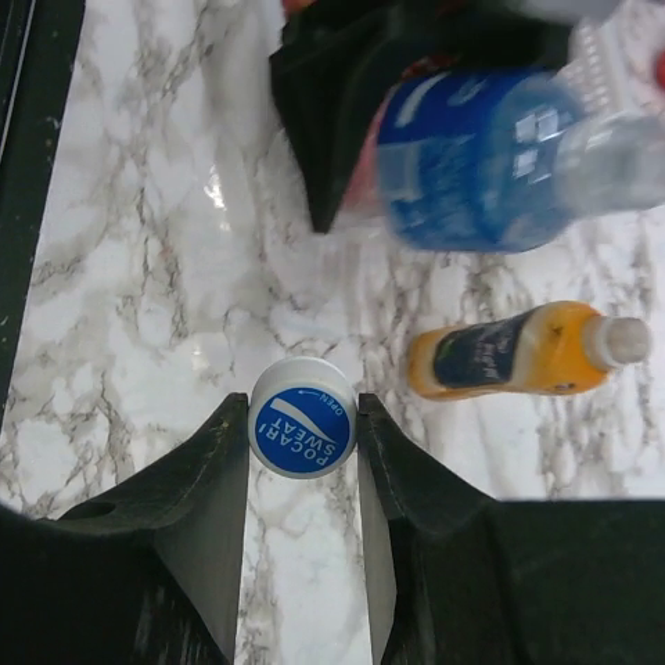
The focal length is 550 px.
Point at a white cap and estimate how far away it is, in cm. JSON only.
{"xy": [304, 409], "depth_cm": 13.6}
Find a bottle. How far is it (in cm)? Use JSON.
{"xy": [560, 347], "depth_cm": 33.6}
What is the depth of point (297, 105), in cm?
25.1
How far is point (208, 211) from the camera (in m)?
0.46
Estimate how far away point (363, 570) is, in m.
0.46
